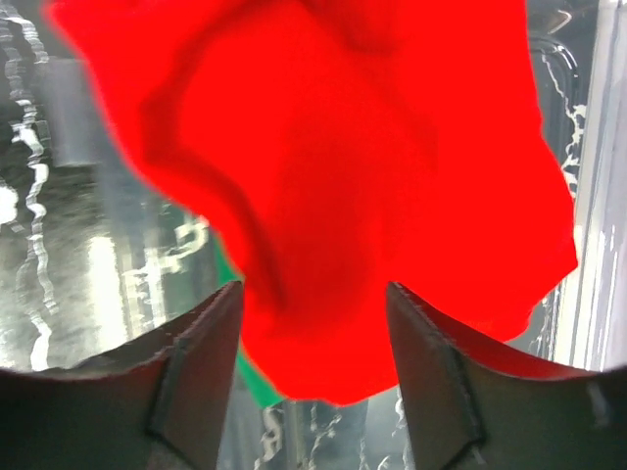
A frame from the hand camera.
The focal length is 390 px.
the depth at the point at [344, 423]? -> 10.7 inches
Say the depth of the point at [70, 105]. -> 8.4 inches
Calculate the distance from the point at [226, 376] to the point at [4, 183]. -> 7.7 inches
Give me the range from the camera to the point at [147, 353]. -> 3.1 inches
